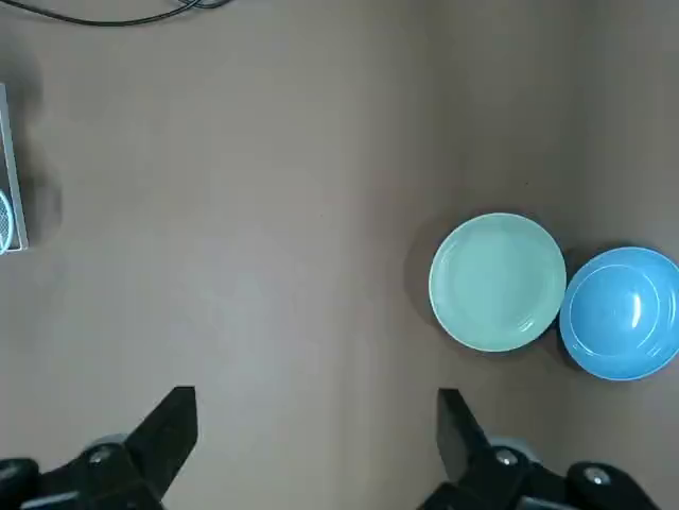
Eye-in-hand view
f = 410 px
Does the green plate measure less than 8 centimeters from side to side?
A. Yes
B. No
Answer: B.
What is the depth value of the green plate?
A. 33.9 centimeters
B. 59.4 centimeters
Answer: B.
